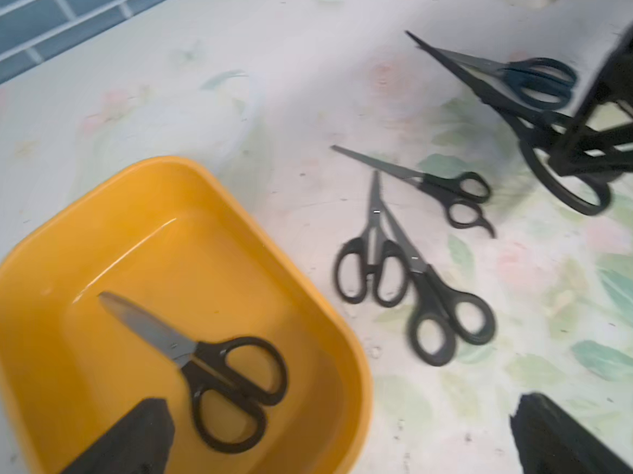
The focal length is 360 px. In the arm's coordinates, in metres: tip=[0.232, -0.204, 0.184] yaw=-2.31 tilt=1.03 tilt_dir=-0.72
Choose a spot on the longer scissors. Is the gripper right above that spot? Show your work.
Longer scissors: pixel (210, 375)
Going straight down, the gripper lands at: (349, 424)
Error right in the picture ≈ -0.096 m
Error up in the picture ≈ 0.027 m
Picture right, in the arm's axes = (cos(yaw), sin(yaw)) = (cos(-2.31), sin(-2.31)) = (-0.674, -0.739)
Picture up, in the arm's axes = (-sin(yaw), cos(yaw)) = (0.739, -0.674)
Move = error right × picture right + error up × picture up = -0.096 × (-0.674, -0.739) + 0.027 × (0.739, -0.674) = (0.085, 0.053) m
Target = tip + move = (0.232, -0.204) + (0.085, 0.053) = (0.317, -0.151) m
Distance to move = √(0.085² + 0.053²) = 0.100 m
Lined up (within 0.02 m)? 0.100 ≥ 0.02, so no
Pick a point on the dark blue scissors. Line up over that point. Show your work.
Dark blue scissors: pixel (535, 77)
Going straight down, the gripper lands at: (349, 424)
Error right in the picture ≈ 0.194 m
Error up in the picture ≈ 0.282 m
Picture right, in the arm's axes = (cos(yaw), sin(yaw)) = (cos(-2.31), sin(-2.31)) = (-0.674, -0.739)
Picture up, in the arm's axes = (-sin(yaw), cos(yaw)) = (0.739, -0.674)
Move = error right × picture right + error up × picture up = 0.194 × (-0.674, -0.739) + 0.282 × (0.739, -0.674) = (0.078, -0.333) m
Target = tip + move = (0.232, -0.204) + (0.078, -0.333) = (0.310, -0.537) m
Distance to move = √(0.078² + (-0.333)²) = 0.342 m
Already lined up (within 0.02 m)? 0.342 ≥ 0.02, so no
